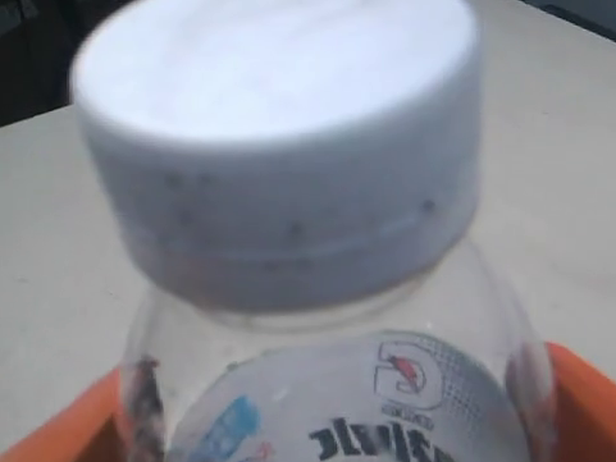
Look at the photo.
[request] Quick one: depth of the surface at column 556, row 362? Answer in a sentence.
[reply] Relative to the camera, the surface at column 556, row 362 sits at a depth of 11cm.
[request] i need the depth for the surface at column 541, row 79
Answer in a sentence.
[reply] The range from the camera to the surface at column 541, row 79 is 47cm.
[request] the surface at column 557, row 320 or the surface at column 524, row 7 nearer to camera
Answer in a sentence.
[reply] Of the surface at column 557, row 320 and the surface at column 524, row 7, the camera is closer to the surface at column 557, row 320.
